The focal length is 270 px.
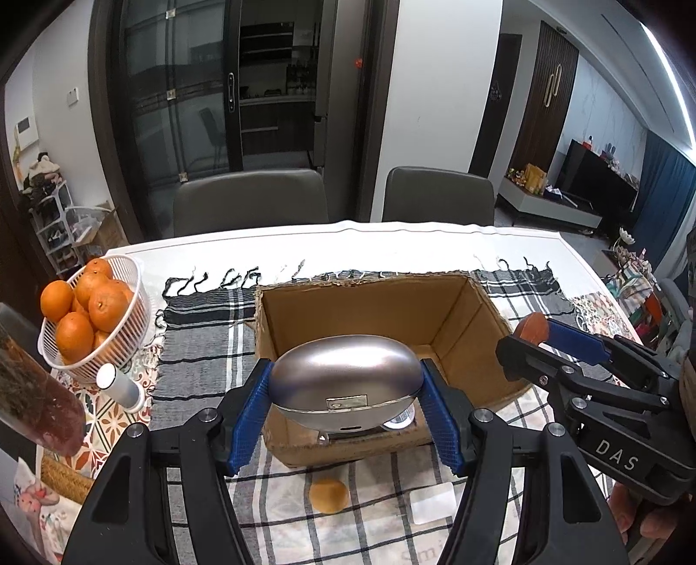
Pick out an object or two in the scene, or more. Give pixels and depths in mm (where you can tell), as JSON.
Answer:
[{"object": "orange-lidded jar", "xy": [329, 496], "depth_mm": 210}, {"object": "silver egg-shaped case", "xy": [345, 378], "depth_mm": 90}, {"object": "open cardboard box", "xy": [370, 304], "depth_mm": 284}, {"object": "white charger", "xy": [433, 503], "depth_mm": 217}, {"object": "small white cylinder", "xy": [119, 386]}, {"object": "woven mat", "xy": [60, 478]}]

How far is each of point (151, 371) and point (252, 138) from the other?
10.306ft

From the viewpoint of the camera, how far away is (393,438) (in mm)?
174

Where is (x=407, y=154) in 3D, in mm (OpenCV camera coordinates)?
(336, -759, 1274)

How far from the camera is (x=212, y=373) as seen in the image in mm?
327

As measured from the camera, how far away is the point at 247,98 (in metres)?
2.392

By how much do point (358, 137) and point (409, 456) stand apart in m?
1.511

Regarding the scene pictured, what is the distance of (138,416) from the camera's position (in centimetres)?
26.0

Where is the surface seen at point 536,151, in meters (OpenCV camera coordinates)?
(2.025, -1.531, 1.977)

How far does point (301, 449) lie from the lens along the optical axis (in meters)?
0.156

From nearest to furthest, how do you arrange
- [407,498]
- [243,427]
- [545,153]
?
[243,427]
[407,498]
[545,153]

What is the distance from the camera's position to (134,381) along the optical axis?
0.953ft

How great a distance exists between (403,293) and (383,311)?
32mm

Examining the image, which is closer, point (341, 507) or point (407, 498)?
point (341, 507)

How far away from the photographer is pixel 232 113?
3.325ft

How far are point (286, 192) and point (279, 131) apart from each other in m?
2.756

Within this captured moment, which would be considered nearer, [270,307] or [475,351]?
[270,307]

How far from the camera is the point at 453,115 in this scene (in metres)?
1.111
